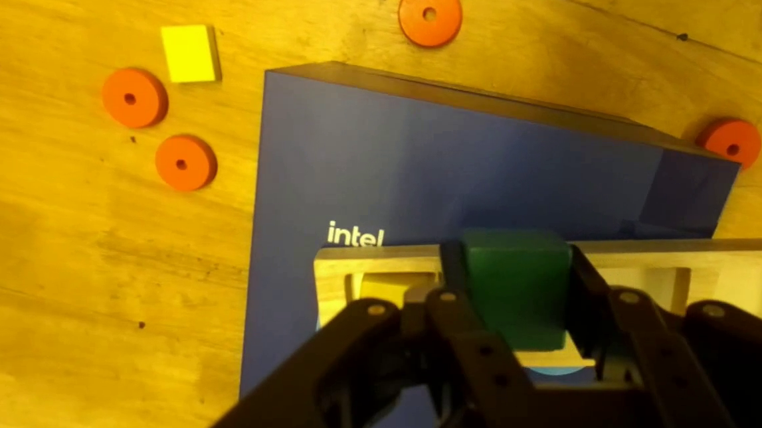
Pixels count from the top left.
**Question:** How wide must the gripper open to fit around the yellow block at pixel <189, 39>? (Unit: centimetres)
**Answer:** 3.0 centimetres

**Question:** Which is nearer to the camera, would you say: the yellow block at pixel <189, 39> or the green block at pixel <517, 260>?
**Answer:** the green block

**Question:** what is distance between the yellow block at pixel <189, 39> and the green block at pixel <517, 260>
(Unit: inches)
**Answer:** 9.8 inches

